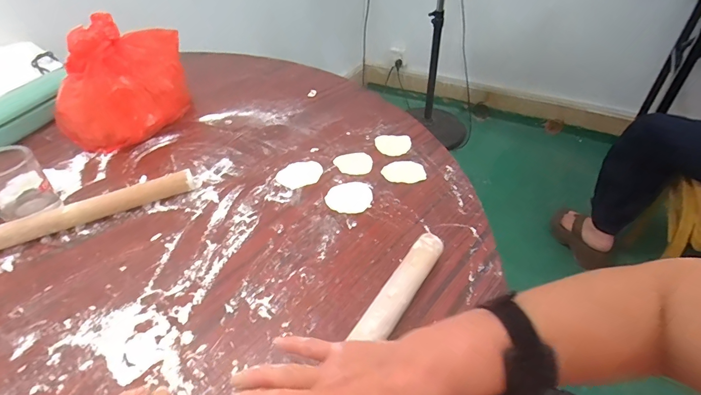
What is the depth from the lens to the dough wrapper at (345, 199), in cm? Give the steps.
Edges: (325, 202), (372, 194)
True size parallel to the image plane ~ 6.4 cm
Size in pixels = sqrt((372 - 325)**2 + (202 - 194)**2) = 48 px
Focal length ~ 370 px
Distance from the camera = focal length * true size / size in pixels = 370 * 6.4 / 48 = 49.3 cm
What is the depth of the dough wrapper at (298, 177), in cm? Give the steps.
Edges: (276, 181), (322, 167)
True size parallel to the image plane ~ 7.0 cm
Size in pixels = sqrt((322 - 276)**2 + (181 - 167)**2) = 48 px
Distance from the camera = focal length * true size / size in pixels = 370 * 7.0 / 48 = 54.0 cm
